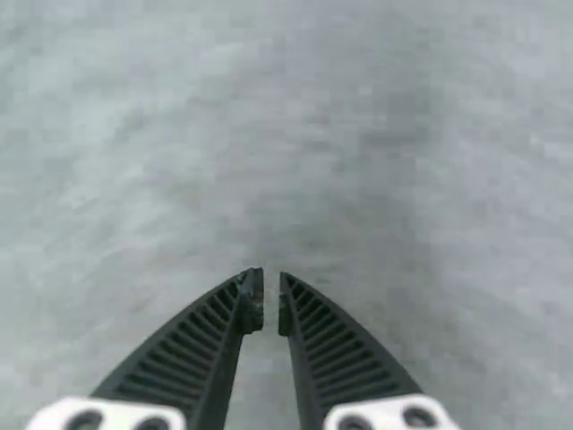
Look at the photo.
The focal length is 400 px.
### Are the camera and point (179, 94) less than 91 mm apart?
nope

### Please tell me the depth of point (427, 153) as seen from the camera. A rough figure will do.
149 mm

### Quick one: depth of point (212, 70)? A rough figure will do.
160 mm

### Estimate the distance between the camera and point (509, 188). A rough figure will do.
145 mm

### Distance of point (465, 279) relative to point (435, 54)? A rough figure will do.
86 mm

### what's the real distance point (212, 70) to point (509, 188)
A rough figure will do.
120 mm

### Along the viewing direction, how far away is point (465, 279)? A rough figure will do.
141 mm

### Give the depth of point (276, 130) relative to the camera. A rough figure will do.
154 mm

